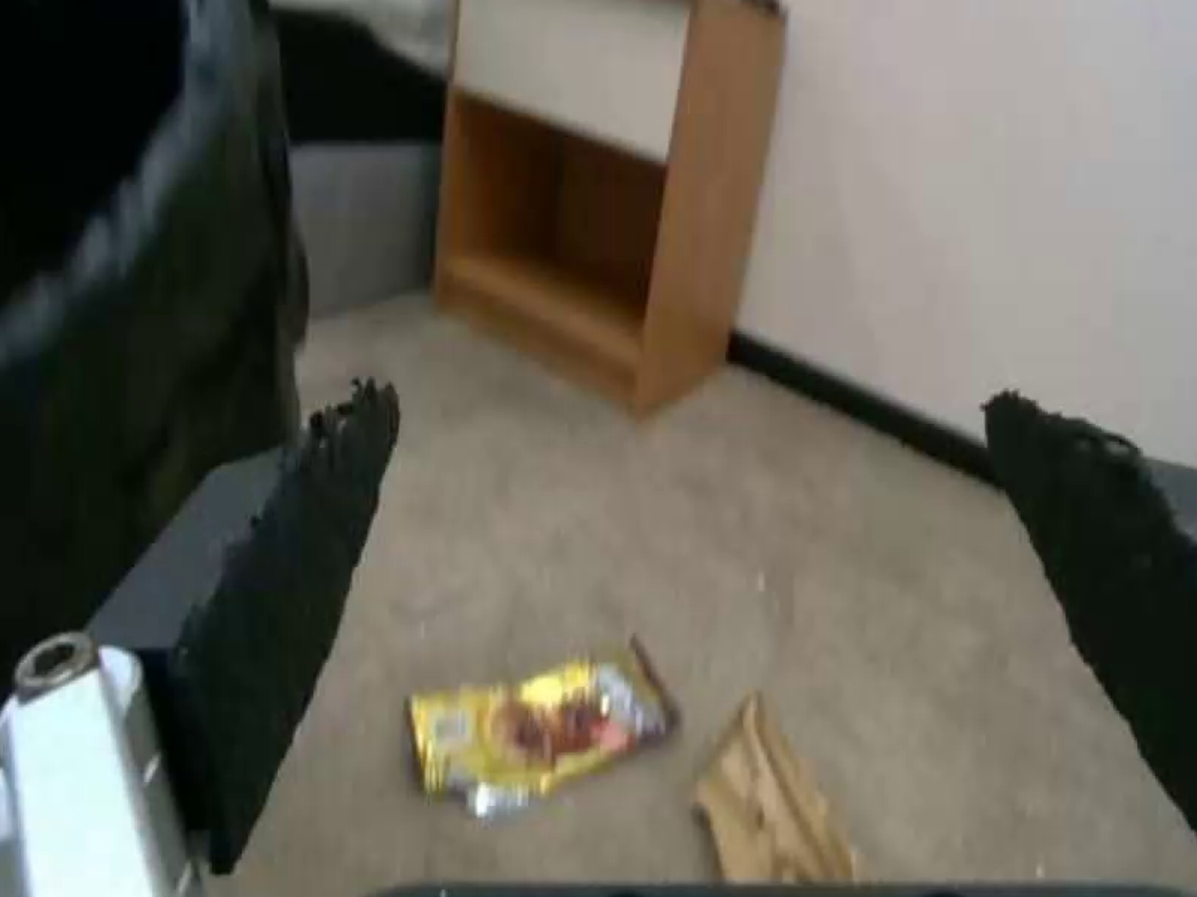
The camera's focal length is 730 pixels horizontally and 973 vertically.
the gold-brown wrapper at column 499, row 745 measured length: 20.0 cm
